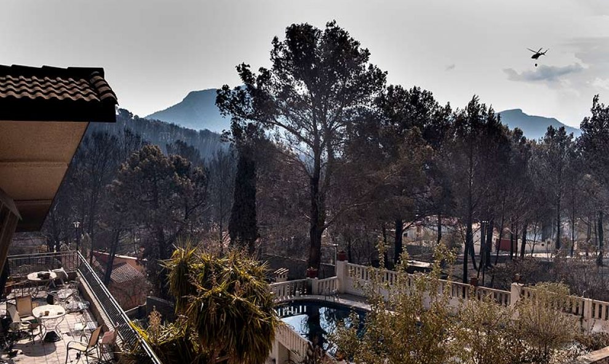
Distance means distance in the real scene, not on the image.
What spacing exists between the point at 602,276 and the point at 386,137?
31.7 feet

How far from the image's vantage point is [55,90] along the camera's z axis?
2160 mm

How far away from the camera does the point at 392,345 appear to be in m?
5.02

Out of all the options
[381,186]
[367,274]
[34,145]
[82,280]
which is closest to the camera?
[34,145]

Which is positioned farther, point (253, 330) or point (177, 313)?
point (177, 313)

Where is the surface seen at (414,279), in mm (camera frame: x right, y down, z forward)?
(1424, 1269, 5660)

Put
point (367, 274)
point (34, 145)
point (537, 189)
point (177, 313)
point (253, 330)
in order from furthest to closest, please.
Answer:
point (537, 189) → point (367, 274) → point (177, 313) → point (253, 330) → point (34, 145)

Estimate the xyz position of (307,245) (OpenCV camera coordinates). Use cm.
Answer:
(13, 295, 2034)

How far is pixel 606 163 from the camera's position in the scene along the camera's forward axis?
18.3m

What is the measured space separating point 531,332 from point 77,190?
74.9 ft

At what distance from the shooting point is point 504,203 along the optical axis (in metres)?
18.2

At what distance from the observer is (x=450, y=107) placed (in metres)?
18.9

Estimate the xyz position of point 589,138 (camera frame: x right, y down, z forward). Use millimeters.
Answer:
(12865, -1943, 19688)

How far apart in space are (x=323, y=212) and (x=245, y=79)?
222 inches

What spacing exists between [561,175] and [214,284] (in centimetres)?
2434

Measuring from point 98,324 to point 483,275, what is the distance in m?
15.0

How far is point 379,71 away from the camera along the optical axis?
51.8 ft

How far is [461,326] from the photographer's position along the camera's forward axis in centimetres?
534

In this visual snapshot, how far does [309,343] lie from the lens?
8.09m

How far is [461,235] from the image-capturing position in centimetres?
1811

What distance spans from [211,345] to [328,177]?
10653 mm

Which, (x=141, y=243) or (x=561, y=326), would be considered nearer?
(x=561, y=326)

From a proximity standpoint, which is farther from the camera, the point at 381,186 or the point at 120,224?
the point at 120,224
